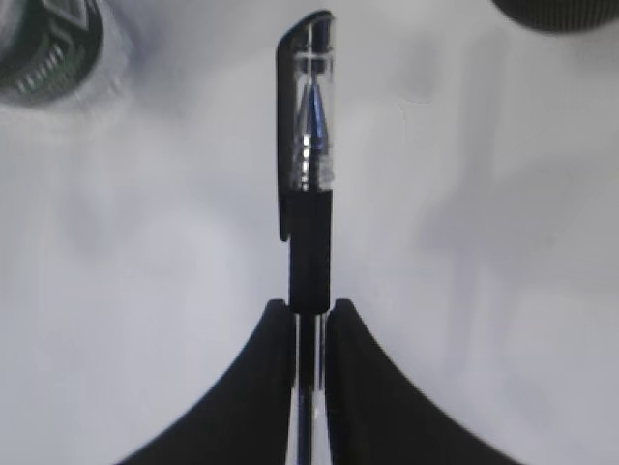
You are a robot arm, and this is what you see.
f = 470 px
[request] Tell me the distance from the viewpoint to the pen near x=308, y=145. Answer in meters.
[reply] 0.098 meters
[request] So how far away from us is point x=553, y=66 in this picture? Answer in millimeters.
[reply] 213 millimeters
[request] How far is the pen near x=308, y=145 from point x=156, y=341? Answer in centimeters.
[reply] 16.6 centimeters
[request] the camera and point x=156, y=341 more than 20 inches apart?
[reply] no
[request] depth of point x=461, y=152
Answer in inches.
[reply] 8.5 inches
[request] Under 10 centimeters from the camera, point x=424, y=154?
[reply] no
